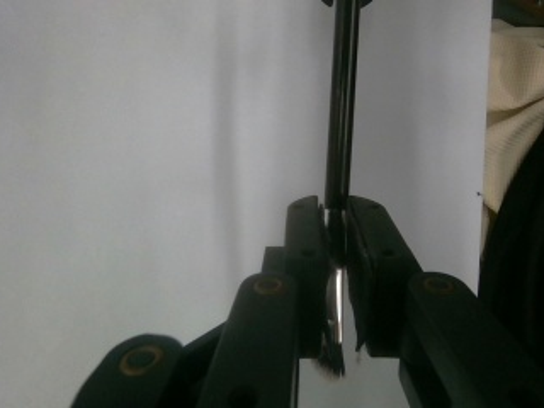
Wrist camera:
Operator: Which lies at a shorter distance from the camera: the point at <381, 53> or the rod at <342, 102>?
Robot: The rod at <342, 102>.
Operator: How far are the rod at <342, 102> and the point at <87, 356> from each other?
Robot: Approx. 136 mm.
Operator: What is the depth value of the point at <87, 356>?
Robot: Approx. 149 mm.
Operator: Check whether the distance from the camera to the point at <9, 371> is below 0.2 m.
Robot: Yep.
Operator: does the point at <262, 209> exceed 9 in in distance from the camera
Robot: Nope.
